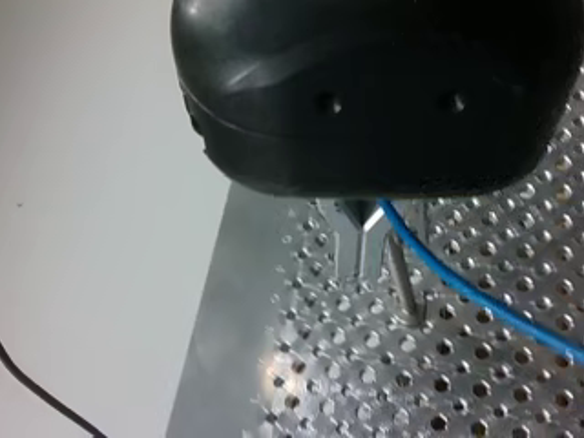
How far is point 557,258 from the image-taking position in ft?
1.00

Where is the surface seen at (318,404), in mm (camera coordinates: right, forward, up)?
(14, 300, -101)

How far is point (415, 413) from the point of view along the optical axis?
284mm

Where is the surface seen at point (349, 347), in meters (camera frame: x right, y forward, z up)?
(0.032, 0.310, -0.073)

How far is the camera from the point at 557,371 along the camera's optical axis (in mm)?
275

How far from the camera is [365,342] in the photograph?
31.1cm

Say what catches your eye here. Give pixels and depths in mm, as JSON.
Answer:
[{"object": "thin post", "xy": [404, 289], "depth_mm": 271}]

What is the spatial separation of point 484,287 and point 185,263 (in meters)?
0.20

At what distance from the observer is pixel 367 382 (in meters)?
0.30

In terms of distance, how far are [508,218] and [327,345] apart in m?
0.13

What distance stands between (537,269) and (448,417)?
9.6 cm

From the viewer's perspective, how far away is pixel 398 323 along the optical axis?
309 millimetres

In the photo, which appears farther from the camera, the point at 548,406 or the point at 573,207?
the point at 573,207

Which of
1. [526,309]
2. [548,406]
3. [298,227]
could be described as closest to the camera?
[548,406]

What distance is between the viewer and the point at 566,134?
1.098ft

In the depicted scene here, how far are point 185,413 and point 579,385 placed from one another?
0.698ft

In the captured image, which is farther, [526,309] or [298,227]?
[298,227]

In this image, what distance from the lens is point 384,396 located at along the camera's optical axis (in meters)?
0.29
